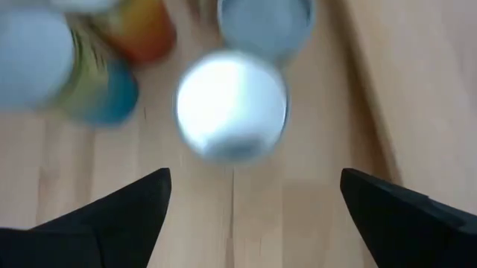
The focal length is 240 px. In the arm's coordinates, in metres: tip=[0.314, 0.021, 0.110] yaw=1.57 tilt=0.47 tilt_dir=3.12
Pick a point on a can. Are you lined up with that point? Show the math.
Can: at (232, 105)
Spot straight below the gripper: (246, 169)
Error right in the image ~ -0.013 m
Error up in the image ~ 0.040 m
Image right, in the arm's axes = (cos(yaw), sin(yaw)) = (cos(1.57), sin(1.57)) = (0.001, 1.000)
Image up, in the arm's axes = (-sin(yaw), cos(yaw)) = (-1.000, 0.001)
Move = error right * image right + error up * image up = -0.013 * (0.001, 1.000) + 0.040 * (-1.000, 0.001) = (-0.040, -0.013) m
New position = tip + move = (0.314, 0.021) + (-0.040, -0.013) = (0.274, 0.008) m
Length of the move = sqrt((-0.040)**2 + (-0.013)**2) = 0.042 m
Lined up (within 0.02 m)? 0.042 >= 0.02, so no
